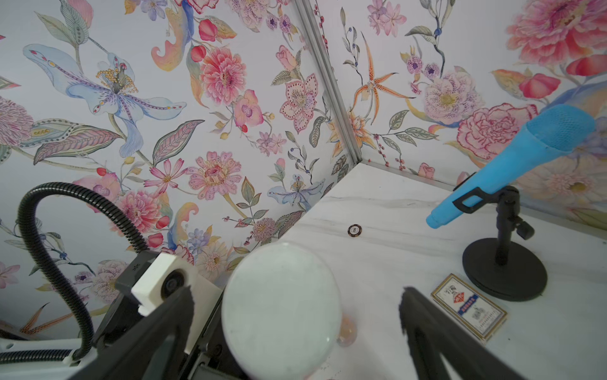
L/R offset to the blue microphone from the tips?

right by 27.2 centimeters

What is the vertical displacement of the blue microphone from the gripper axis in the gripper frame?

up by 2.3 centimeters

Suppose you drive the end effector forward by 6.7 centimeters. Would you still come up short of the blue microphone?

yep

